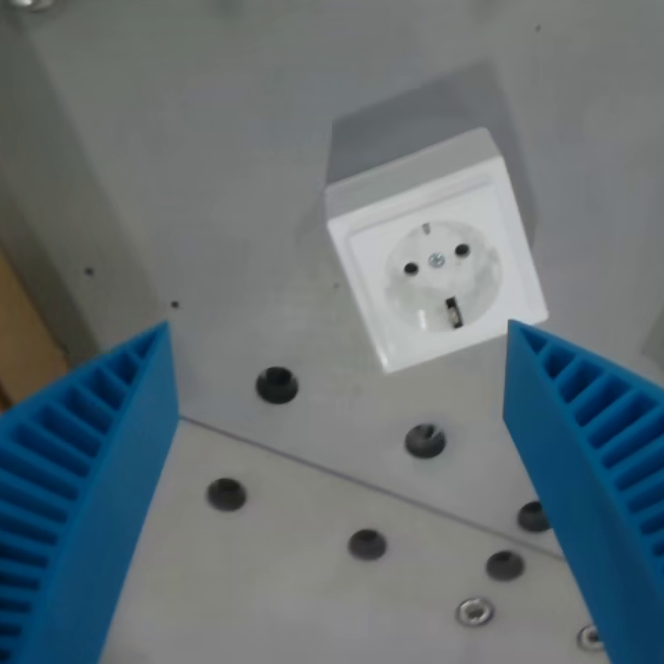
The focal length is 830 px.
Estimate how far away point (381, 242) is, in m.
0.283
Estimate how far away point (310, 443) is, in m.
0.369
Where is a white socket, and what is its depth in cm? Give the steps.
Location: (425, 227)
Opposite edges: (403, 157), (468, 344)
Size in pixels = sqrt((468 - 403)^2 + (344 - 157)^2) = 198 px
Actual size: about 7.3 cm
Depth = focal length * actual size / size in pixels = 830 * 7.3 / 198 = 30.6 cm
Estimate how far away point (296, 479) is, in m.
0.377
